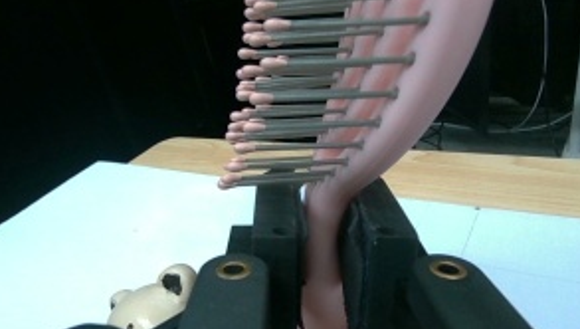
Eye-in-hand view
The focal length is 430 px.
What depth would a depth sensor at the camera report for point [230, 264]? Measure in cm. Tell me briefly. About 7.4 cm.
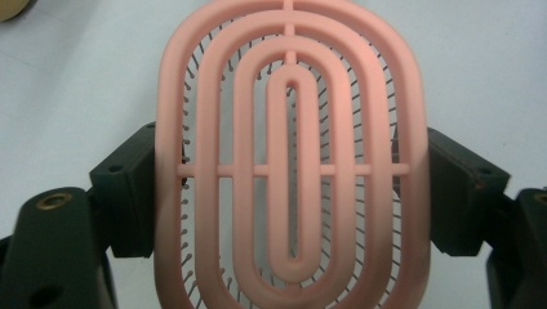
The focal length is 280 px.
What depth would a depth sensor at the camera report for point [292, 50]? Measure in cm. Tell me briefly. About 7.7 cm.
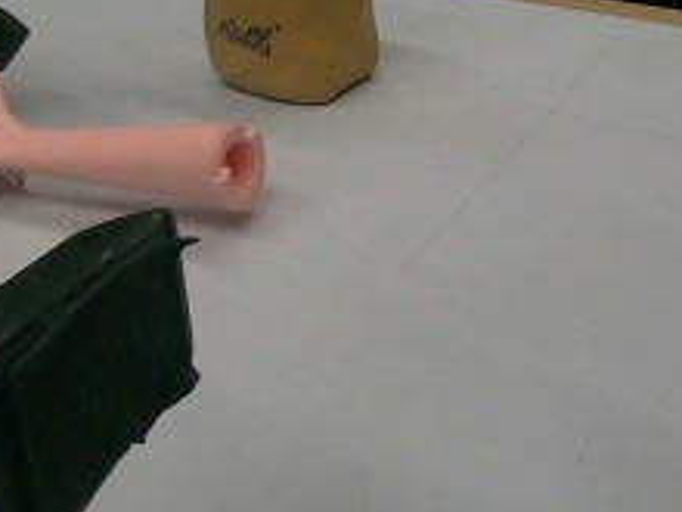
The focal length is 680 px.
What depth would a depth sensor at the camera report for point [94, 364]? Measure in cm. Tell me briefly. About 7.3 cm.
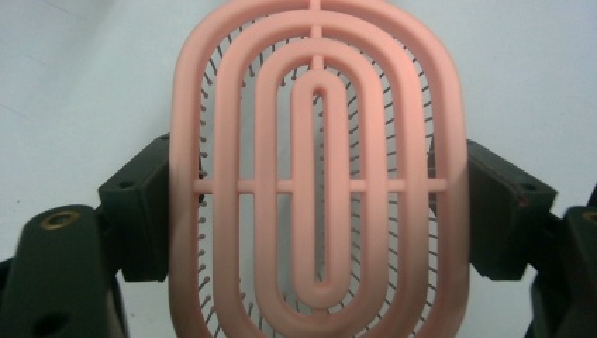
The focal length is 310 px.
What depth would a depth sensor at the camera report for point [399, 197]? Measure in cm. Tell me briefly. About 7.5 cm.
